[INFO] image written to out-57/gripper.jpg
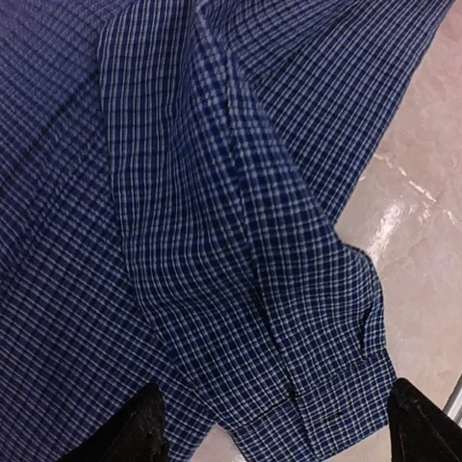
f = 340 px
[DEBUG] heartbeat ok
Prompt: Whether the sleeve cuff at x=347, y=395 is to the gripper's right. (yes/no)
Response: Yes

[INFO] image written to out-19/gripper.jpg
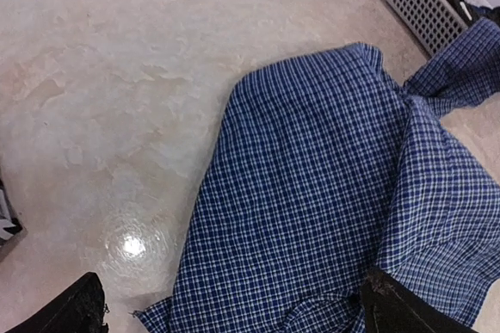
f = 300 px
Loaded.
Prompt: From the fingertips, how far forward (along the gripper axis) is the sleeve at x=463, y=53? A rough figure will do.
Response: Approx. 0.24 meters

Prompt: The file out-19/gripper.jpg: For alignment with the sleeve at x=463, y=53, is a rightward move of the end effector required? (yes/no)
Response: Yes

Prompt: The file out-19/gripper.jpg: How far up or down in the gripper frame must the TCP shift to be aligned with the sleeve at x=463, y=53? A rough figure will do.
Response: Up: 0.06 meters

